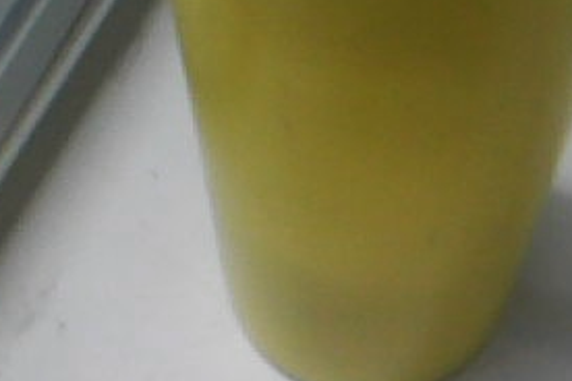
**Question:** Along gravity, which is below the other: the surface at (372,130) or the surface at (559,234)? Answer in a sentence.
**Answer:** It's the surface at (559,234).

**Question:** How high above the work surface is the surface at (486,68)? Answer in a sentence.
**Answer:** Its height is 10.7 cm.

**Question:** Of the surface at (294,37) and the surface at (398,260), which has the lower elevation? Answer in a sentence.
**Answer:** It's the surface at (398,260).

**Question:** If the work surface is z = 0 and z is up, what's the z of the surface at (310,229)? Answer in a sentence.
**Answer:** It's 6.7 cm up.

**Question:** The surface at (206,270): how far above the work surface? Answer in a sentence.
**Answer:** Its height is 0.0 cm.

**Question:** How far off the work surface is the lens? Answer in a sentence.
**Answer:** The camera is at 20.3 cm.

